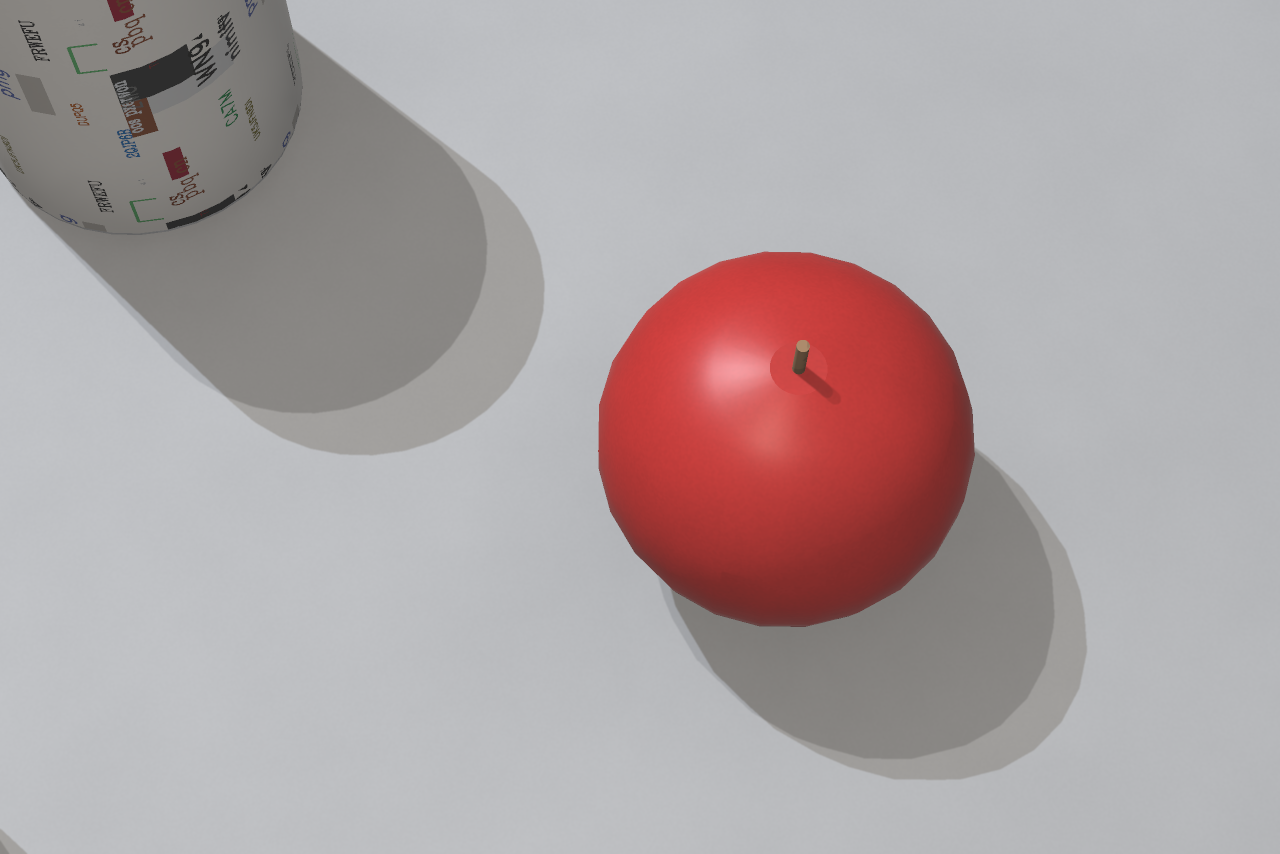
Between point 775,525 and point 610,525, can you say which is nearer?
point 775,525

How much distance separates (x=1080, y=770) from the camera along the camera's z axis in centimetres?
47.0

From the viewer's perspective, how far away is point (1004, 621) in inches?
18.97

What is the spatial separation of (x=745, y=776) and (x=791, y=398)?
0.294ft

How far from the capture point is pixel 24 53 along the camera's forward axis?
44.0cm

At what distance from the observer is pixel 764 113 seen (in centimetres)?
52.9

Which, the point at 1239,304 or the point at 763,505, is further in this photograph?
the point at 1239,304

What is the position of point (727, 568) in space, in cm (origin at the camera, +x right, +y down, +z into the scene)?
(1.7, 2.7, 43.3)

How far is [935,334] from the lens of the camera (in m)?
0.45

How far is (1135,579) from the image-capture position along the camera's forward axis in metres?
0.49

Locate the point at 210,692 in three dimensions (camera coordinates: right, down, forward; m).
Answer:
(-0.090, 0.056, 0.473)

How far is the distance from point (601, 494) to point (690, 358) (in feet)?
0.22

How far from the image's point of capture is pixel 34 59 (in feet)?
1.45

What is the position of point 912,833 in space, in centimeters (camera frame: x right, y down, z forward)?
(5.6, 8.4, 46.4)

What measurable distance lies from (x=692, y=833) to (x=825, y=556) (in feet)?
0.24

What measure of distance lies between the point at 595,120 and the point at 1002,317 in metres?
0.10

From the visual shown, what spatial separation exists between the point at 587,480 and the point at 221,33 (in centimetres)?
12.3

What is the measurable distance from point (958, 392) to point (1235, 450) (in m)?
0.09

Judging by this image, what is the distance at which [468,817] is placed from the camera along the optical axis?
0.46 m

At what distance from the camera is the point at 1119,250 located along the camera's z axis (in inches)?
20.34
